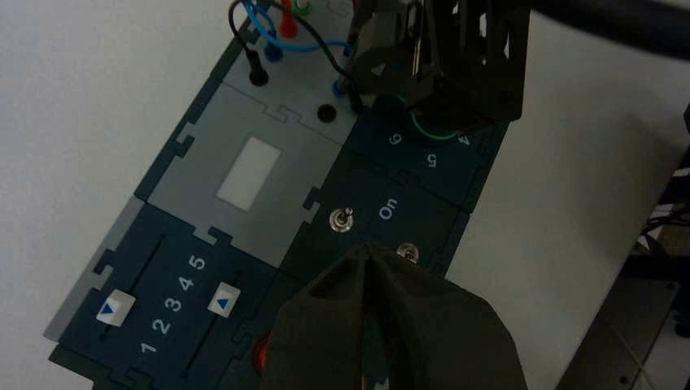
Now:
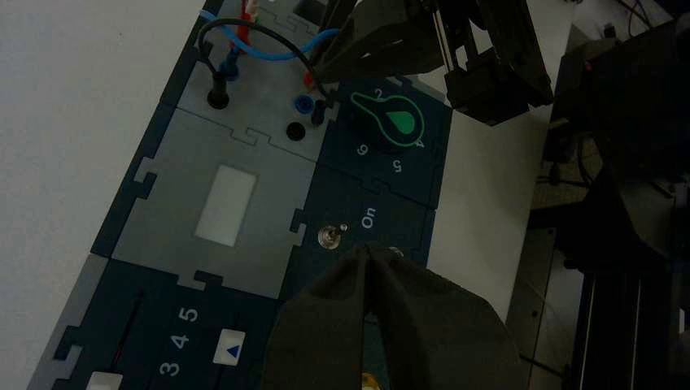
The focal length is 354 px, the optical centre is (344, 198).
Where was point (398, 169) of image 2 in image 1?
[432, 164]
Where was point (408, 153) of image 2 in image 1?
[447, 149]
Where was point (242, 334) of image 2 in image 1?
[237, 291]
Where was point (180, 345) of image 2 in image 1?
[185, 287]
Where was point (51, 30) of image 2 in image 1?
[141, 15]
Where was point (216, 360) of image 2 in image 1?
[209, 307]
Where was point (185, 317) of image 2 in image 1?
[194, 264]
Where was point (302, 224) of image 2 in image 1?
[316, 203]
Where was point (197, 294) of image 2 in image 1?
[207, 247]
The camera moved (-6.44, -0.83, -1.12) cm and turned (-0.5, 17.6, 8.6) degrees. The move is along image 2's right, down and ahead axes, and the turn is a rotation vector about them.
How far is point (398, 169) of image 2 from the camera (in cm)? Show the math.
Same point in image 1: (432, 164)
Lens distortion: small
With the camera's turn undone = (432, 164) rotated by (0.5, -17.6, -8.6) degrees = (316, 157)
Parallax in x = 316 − 398 = -82 px
Pixels from centre = 316 − 344 = -28 px
Depth = (focal length × move right − pixels from centre × move ahead) / parallax = (354 × (-6.44) − (-28) × (-1.12)) / (-82) = (-2279.76 − 31.36) / (-82) = -2311.12 / (-82) = 28.2 cm
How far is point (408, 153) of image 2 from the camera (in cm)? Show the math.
Same point in image 1: (447, 149)
Lens distortion: small
With the camera's turn undone = (447, 149) rotated by (0.5, -17.6, -8.6) degrees = (328, 141)
Parallax in x = 328 − 408 = -80 px
Pixels from centre = 328 − 344 = -16 px
Depth = (focal length × move right − pixels from centre × move ahead) / parallax = (354 × (-6.44) − (-16) × (-1.12)) / (-80) = (-2279.76 − 17.92) / (-80) = -2297.68 / (-80) = 28.7 cm
